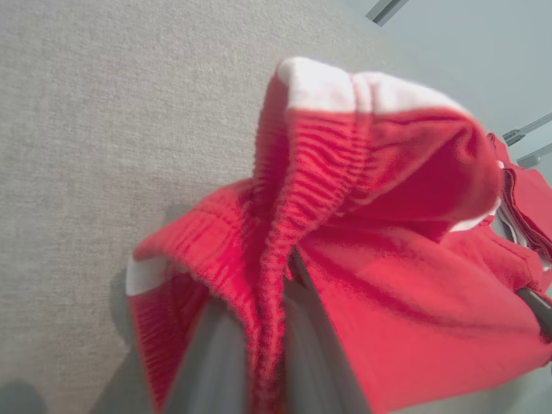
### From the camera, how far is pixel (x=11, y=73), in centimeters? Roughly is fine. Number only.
12

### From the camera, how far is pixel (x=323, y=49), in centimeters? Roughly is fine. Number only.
28

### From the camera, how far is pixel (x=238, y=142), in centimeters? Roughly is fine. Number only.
18

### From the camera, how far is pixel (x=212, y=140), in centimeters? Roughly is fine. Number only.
17

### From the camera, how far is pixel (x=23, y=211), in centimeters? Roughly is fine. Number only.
11

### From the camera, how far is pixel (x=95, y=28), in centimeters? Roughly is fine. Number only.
15

